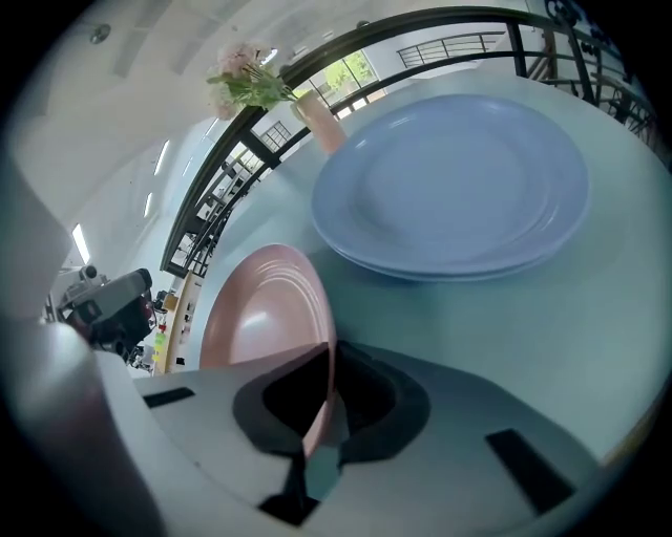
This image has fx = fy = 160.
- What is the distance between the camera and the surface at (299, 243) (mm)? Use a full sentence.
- The distance from the camera to the surface at (299, 243) is 206 millimeters.
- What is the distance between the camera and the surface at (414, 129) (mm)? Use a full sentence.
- The distance from the camera to the surface at (414, 129) is 158 millimeters.
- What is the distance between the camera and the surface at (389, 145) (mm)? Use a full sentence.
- The distance from the camera to the surface at (389, 145) is 175 millimeters.
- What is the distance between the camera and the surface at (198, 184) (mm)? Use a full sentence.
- The distance from the camera to the surface at (198, 184) is 607 millimeters.
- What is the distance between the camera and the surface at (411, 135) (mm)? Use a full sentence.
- The distance from the camera to the surface at (411, 135) is 160 millimeters.
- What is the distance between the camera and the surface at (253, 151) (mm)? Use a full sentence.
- The distance from the camera to the surface at (253, 151) is 564 millimeters.
